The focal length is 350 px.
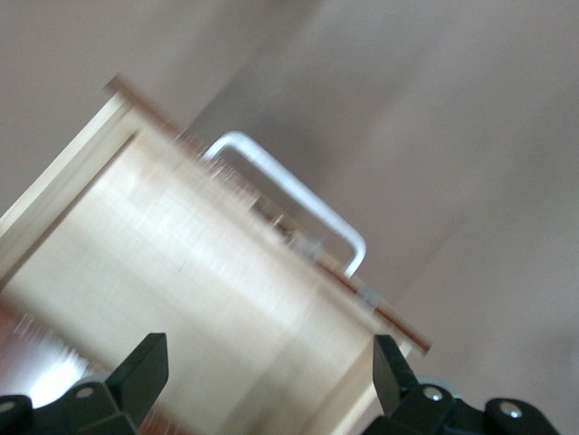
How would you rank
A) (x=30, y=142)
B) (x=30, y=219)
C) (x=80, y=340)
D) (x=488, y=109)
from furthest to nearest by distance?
(x=488, y=109) > (x=30, y=142) > (x=80, y=340) > (x=30, y=219)

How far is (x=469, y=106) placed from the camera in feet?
1.51

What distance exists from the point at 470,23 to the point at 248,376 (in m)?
0.51

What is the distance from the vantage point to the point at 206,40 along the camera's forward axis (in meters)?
0.43

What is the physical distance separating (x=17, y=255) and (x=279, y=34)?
372mm

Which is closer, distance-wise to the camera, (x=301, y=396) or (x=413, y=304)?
(x=301, y=396)

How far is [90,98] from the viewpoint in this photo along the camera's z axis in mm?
428

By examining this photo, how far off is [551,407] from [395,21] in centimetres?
56.5

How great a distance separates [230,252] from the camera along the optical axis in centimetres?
32.8

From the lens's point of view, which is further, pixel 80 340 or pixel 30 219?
pixel 80 340

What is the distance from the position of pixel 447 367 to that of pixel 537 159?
30.6cm

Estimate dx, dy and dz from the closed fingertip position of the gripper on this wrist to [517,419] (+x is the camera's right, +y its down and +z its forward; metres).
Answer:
(0.070, -0.010, -0.072)

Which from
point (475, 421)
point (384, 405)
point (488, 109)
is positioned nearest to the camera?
point (475, 421)

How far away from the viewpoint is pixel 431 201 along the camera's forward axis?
1.520 feet

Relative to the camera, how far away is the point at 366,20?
1.468 ft

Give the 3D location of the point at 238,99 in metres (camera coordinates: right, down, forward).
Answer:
(-0.068, -0.154, 0.441)

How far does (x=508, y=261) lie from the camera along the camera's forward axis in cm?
47.3

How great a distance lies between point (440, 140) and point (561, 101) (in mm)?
177

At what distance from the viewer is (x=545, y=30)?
1.519 ft

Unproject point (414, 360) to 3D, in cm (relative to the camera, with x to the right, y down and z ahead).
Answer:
(16.5, 18.6, 46.9)

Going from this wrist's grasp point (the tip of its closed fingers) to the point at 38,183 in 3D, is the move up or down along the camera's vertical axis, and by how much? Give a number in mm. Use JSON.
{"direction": "up", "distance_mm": 91}

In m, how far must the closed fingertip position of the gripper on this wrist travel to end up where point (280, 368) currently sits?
0.19

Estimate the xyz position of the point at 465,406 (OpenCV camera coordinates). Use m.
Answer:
(0.054, 0.057, 0.108)

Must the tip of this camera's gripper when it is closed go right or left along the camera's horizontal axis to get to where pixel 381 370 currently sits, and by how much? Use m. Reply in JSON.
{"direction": "right", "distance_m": 0.045}

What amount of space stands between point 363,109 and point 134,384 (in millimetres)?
413

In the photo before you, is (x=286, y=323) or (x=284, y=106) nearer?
(x=286, y=323)

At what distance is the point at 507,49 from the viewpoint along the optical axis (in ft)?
1.51
